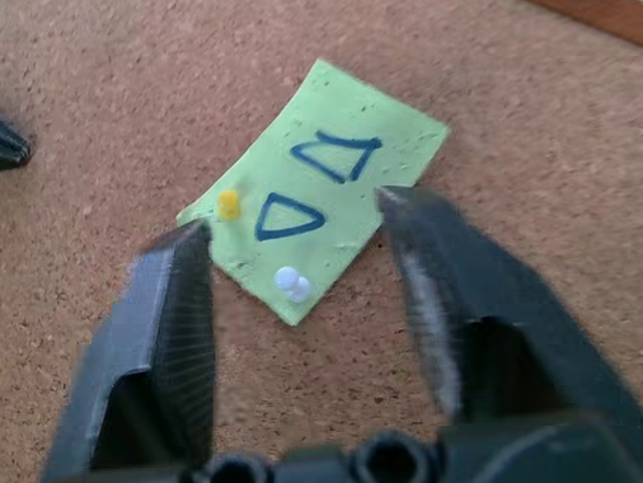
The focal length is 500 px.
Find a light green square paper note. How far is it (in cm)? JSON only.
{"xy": [319, 191], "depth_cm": 16.7}
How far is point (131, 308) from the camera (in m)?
0.08
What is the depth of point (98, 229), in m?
0.17
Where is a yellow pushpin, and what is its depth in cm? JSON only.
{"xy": [228, 205], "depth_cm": 16.9}
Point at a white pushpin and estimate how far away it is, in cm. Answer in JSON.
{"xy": [290, 282], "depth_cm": 15.4}
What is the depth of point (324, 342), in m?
0.14
